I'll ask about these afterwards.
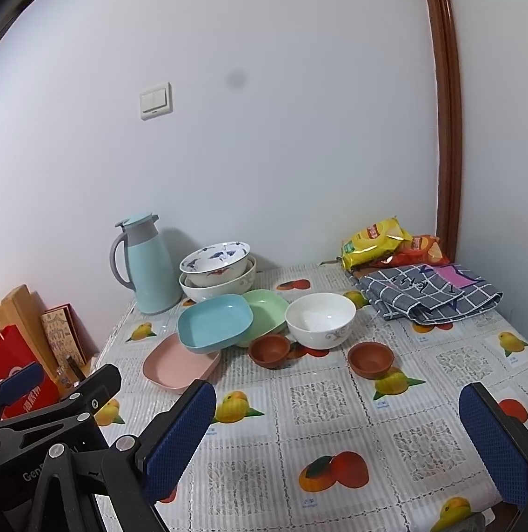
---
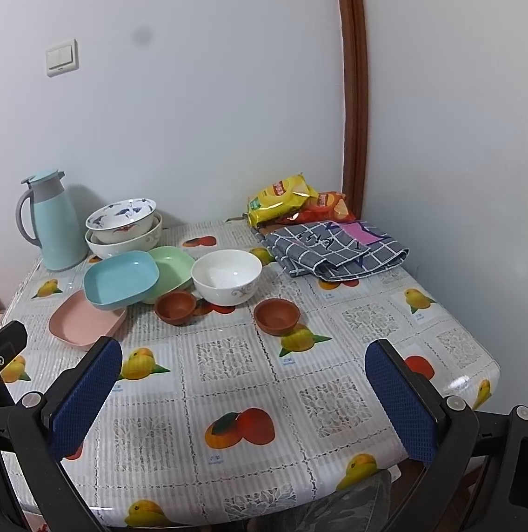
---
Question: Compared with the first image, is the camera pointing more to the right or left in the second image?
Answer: right

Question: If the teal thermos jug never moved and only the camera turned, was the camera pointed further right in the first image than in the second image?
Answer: no

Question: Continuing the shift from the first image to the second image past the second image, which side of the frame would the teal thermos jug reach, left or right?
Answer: left

